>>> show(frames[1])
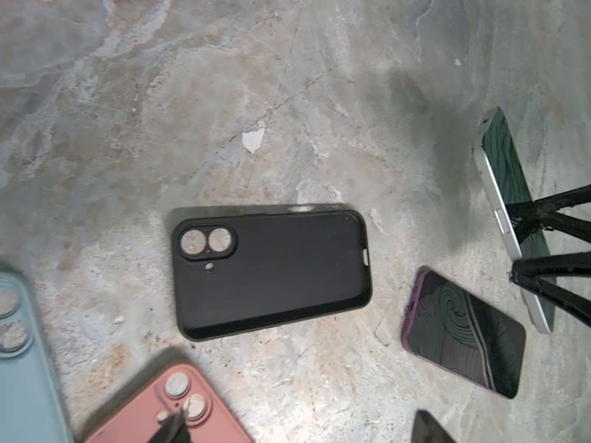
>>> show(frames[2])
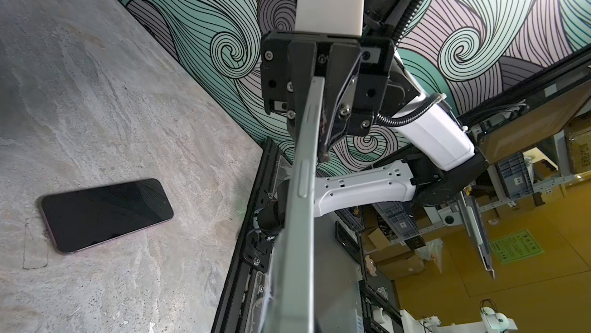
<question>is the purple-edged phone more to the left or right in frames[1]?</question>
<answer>Right.</answer>
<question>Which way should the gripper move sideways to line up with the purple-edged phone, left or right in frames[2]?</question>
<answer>Left.</answer>
